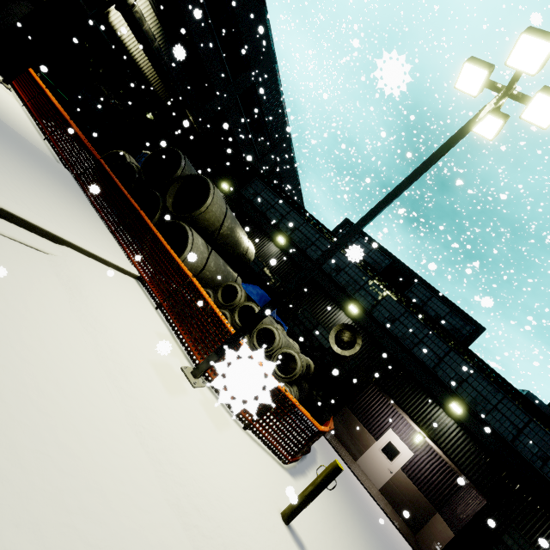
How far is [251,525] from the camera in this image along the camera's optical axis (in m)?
3.89

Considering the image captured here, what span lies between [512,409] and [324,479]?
1230cm

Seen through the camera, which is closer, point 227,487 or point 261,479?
point 227,487

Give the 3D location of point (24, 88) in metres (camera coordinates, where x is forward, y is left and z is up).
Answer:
(12.19, 11.10, 8.28)

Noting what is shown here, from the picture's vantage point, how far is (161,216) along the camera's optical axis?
409 inches

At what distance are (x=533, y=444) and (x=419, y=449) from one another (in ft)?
14.8

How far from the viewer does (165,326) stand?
6711 millimetres

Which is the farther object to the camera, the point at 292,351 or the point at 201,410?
the point at 292,351

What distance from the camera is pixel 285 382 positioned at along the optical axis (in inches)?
350

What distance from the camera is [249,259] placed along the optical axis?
1470 cm

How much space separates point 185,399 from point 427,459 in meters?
14.3

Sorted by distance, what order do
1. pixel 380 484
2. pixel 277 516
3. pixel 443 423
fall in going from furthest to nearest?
pixel 380 484, pixel 443 423, pixel 277 516

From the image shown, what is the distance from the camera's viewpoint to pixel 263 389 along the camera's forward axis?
611 cm

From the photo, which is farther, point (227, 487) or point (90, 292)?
point (90, 292)

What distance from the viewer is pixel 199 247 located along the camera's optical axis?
10117mm

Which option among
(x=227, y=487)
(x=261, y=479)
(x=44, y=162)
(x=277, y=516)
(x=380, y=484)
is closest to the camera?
(x=227, y=487)

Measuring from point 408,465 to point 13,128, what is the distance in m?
20.9

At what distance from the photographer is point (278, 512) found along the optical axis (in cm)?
472

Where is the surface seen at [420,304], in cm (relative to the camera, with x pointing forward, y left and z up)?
(1709, -905, -184)

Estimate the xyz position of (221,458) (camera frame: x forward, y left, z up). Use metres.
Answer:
(4.51, 0.88, -3.01)

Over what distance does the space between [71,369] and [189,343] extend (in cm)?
308

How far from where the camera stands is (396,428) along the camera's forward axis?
1426cm

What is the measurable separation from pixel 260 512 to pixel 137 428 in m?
2.42
